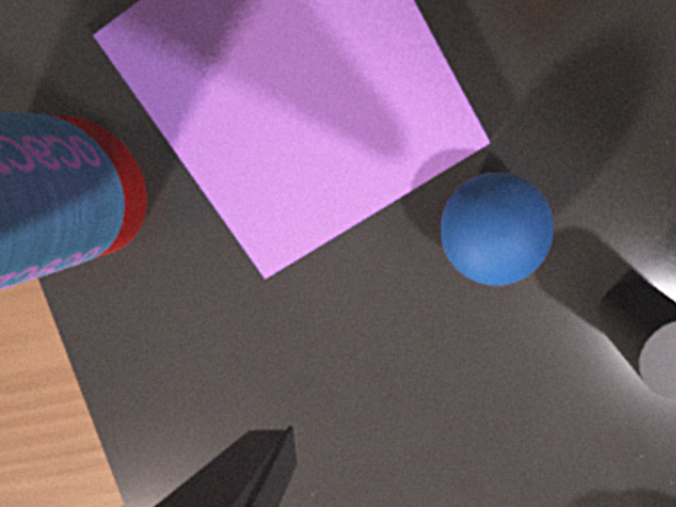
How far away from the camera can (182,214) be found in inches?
8.72

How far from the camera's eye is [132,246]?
0.751 feet

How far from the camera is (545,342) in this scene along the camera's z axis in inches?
7.86

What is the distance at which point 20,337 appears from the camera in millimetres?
251

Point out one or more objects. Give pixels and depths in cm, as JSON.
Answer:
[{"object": "cylinder", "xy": [662, 340], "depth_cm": 14.4}, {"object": "ball", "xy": [497, 228], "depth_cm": 15.7}, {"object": "tile", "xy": [296, 73], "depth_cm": 19.1}]

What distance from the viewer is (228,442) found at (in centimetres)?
24.1

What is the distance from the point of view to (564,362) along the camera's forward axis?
200mm

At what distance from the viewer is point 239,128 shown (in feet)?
0.656
